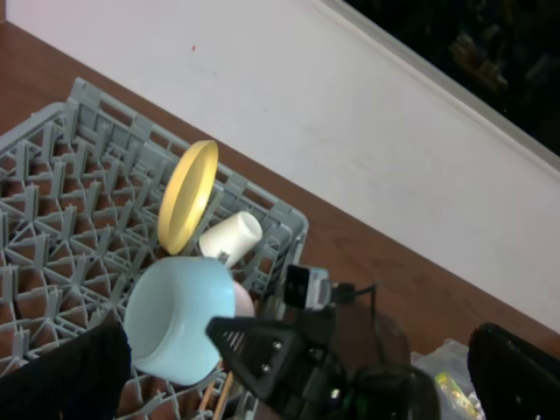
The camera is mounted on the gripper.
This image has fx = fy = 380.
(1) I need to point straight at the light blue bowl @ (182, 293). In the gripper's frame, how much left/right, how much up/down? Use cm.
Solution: The gripper should go 9.5 cm left and 13.2 cm down.
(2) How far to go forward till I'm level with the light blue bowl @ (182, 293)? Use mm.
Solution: Roughly 186 mm ahead of the tips.
